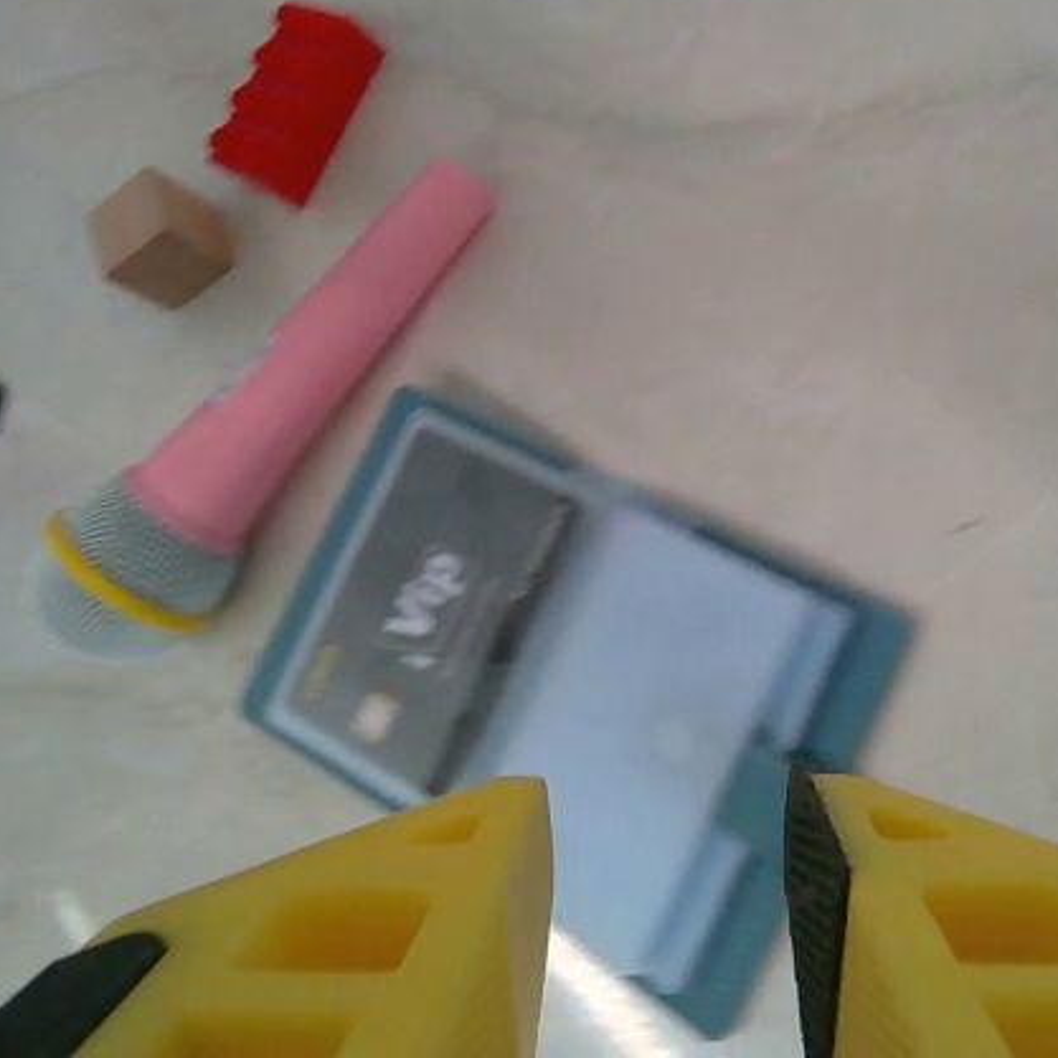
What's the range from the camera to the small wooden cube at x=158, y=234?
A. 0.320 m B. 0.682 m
A. 0.320 m
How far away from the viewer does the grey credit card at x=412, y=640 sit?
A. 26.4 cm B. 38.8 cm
A. 26.4 cm
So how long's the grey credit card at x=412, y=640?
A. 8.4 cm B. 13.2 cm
A. 8.4 cm
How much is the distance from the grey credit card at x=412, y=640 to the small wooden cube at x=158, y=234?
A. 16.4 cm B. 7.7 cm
A. 16.4 cm
